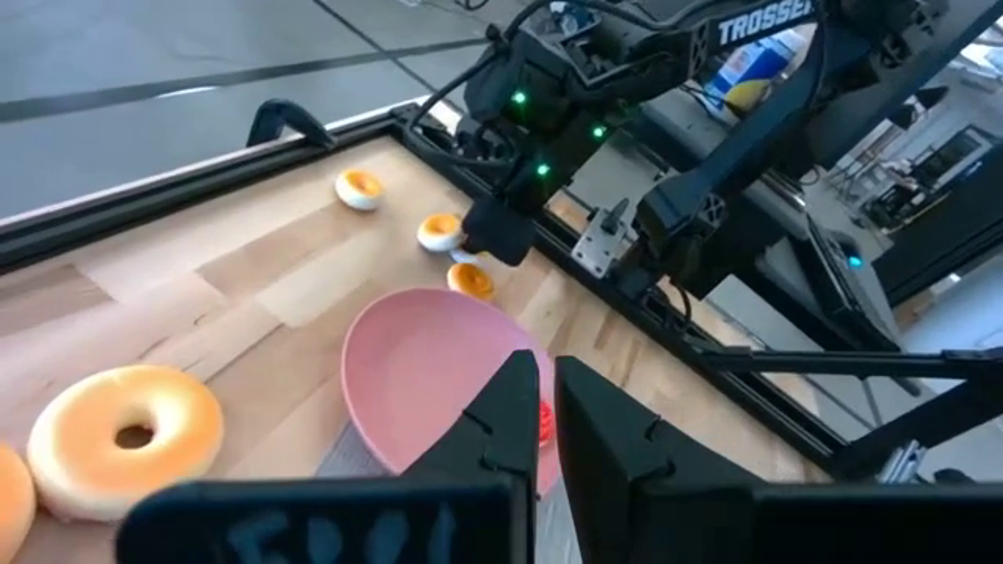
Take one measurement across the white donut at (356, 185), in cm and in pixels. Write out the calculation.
Physical size ~ 4.8 cm
Edge pixels: (336, 178), (379, 200)
Apparent size = sqrt((379 - 336)**2 + (200 - 178)**2) = 48 px
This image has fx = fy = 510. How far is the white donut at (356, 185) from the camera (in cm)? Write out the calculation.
Distance = focal length * physical size / apparent size = 510 * 4.8 / 48 = 51.0 cm
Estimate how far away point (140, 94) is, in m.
1.72
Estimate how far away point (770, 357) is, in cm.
60.3
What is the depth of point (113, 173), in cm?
145.4
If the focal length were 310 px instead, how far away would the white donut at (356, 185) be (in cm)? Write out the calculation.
Distance = focal length * physical size / apparent size = 310 * 4.8 / 48 = 31.0 cm
